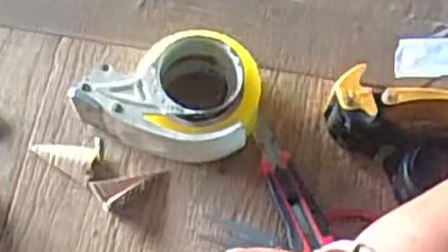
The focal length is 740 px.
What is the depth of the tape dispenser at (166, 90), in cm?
70.6
